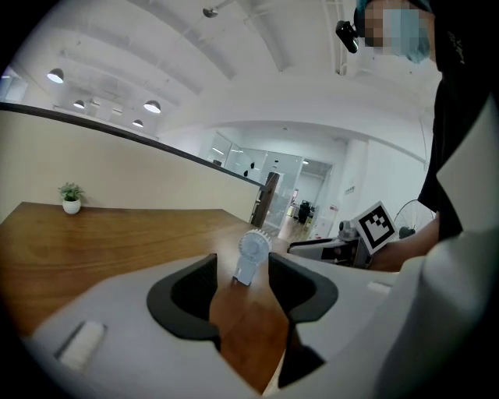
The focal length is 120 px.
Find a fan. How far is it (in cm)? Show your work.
Location: (252, 255)
Opposite edges: (238, 248), (261, 263)
Size in the image = sqrt((261 - 238)**2 + (263 - 248)**2) = 27 px
Actual size ~ 5.7 cm
Depth = focal length * actual size / size in the image = 120 * 5.7 / 27 = 25.3 cm
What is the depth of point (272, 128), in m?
3.756
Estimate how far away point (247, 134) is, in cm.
427.0
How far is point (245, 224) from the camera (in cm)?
66.5
